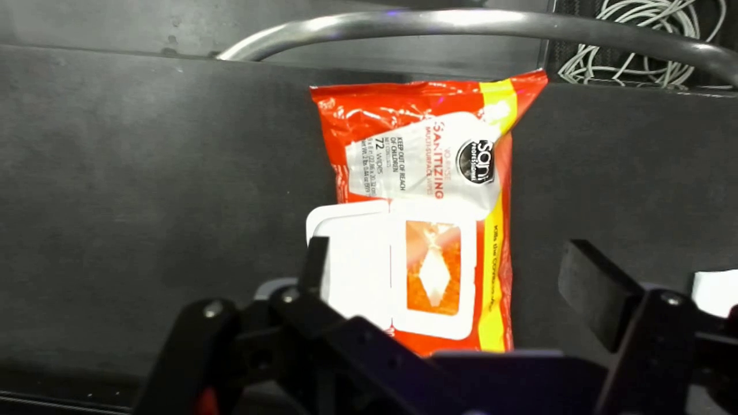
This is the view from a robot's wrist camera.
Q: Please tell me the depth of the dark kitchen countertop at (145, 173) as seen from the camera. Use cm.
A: The camera is 35.0 centimetres from the dark kitchen countertop at (145, 173).
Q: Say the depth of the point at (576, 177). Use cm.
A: Its depth is about 35.8 centimetres.
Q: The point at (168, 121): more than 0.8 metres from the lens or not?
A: Nope
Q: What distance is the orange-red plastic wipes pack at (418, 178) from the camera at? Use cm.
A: 31.0 centimetres, roughly.
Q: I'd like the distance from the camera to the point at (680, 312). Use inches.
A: That's 4.3 inches.
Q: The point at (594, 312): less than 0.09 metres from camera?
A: Nope
